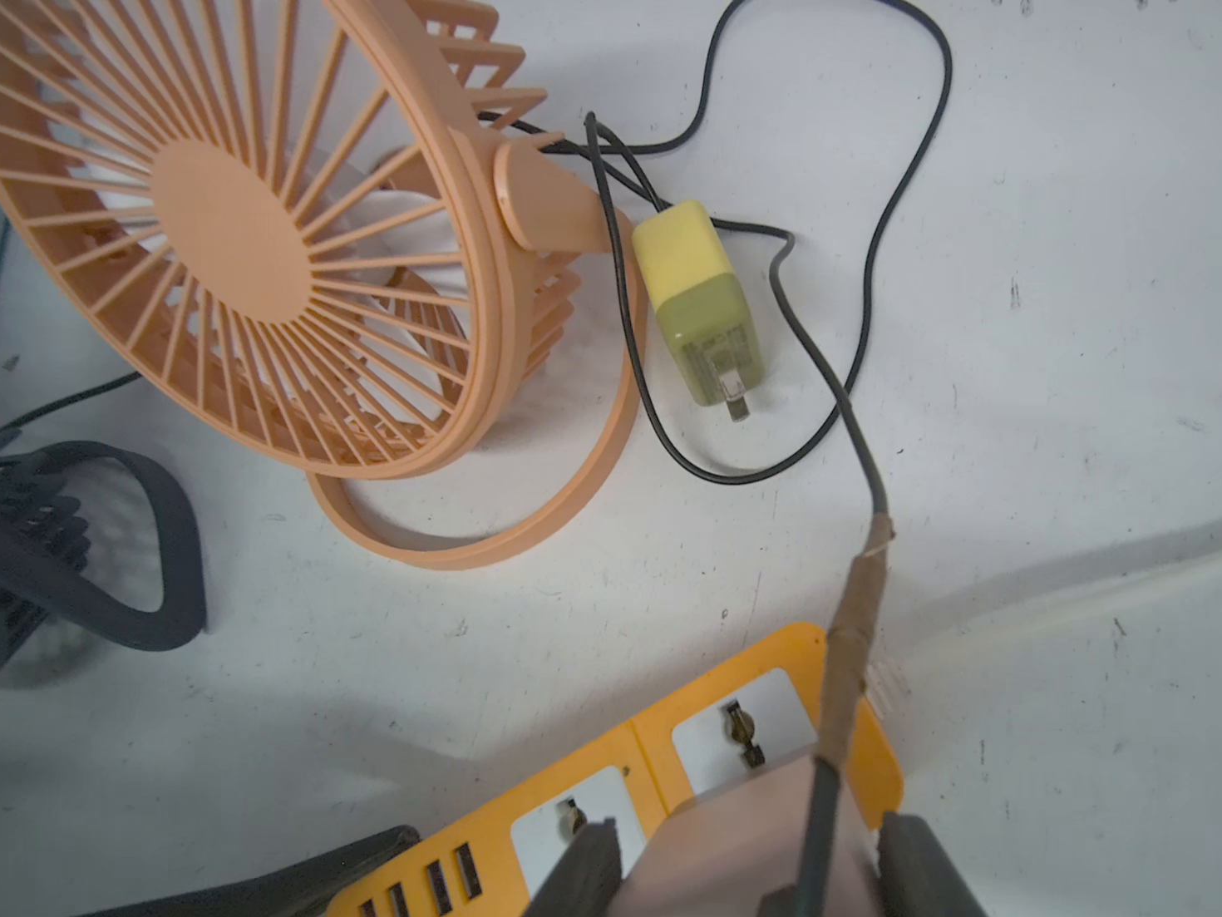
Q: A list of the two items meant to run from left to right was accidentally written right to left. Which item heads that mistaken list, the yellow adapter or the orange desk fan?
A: the yellow adapter
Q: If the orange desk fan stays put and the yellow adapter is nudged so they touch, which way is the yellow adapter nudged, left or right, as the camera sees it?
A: left
